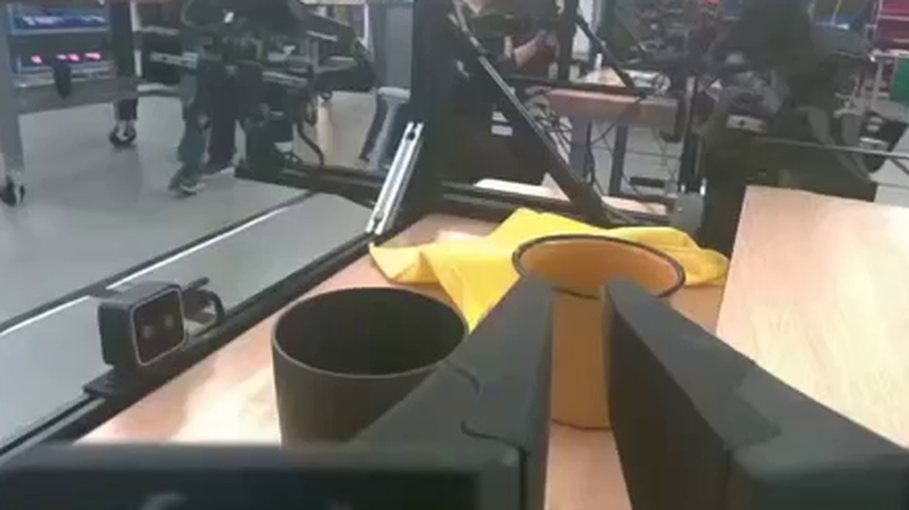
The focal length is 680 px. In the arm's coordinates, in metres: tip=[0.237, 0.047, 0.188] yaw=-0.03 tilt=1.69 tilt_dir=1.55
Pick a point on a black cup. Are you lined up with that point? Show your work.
Black cup: pixel (366, 354)
Going straight down, the gripper lands: below the picture
Error right in the picture: about -0.062 m
Error up in the picture: about 0.172 m
Picture right, in the arm's axes = (cos(yaw), sin(yaw)) = (cos(-0.03), sin(-0.03)) = (1.000, -0.030)
Picture up, in the arm's axes = (-sin(yaw), cos(yaw)) = (0.030, 1.000)
Move = error right * picture right + error up * picture up = -0.062 * (1.000, -0.030) + 0.172 * (0.030, 1.000) = (-0.057, 0.174) m
Goal = tip + move = (0.237, 0.047) + (-0.057, 0.174) = (0.180, 0.221) m
Distance to move = sqrt((-0.057)^2 + 0.174^2) = 0.183 m
Lined up (within 0.02 m)? 0.183 >= 0.02, so no
